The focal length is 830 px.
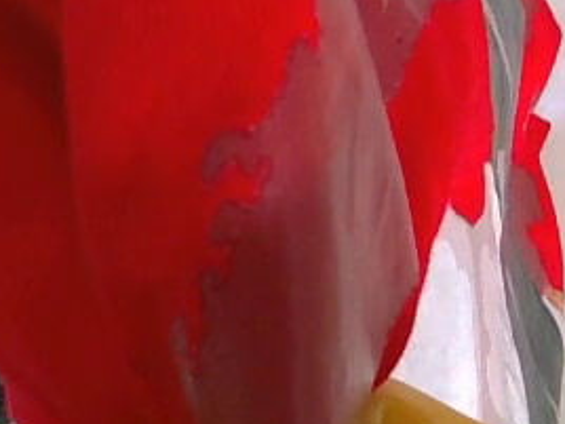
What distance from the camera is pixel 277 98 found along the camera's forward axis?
0.188 ft

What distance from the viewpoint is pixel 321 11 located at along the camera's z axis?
0.196ft

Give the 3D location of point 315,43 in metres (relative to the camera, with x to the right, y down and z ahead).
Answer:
(0.002, -0.012, 0.059)

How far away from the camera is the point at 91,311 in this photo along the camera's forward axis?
0.062 metres

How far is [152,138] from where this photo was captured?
0.056 metres

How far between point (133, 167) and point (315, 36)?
0.62 inches

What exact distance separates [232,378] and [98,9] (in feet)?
0.088

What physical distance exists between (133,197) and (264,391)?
0.016 metres

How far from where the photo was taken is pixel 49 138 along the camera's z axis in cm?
6.1

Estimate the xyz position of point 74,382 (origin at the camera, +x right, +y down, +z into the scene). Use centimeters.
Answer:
(-1.6, 1.3, 6.4)

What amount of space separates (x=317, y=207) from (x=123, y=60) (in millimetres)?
17

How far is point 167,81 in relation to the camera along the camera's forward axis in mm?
56

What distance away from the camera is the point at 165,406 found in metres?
0.061

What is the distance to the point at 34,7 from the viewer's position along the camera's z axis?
60 mm

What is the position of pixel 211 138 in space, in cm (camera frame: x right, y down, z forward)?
(-0.5, -0.5, 5.6)

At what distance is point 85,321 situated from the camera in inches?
2.46
